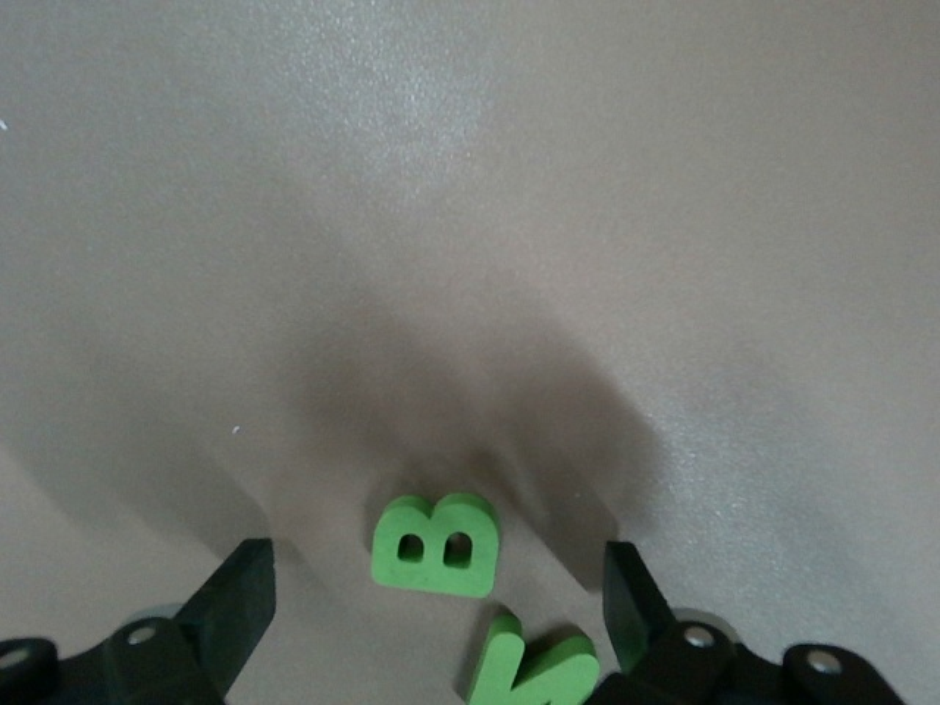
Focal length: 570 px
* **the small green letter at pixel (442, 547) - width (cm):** 3.1
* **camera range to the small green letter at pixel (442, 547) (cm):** 14.2
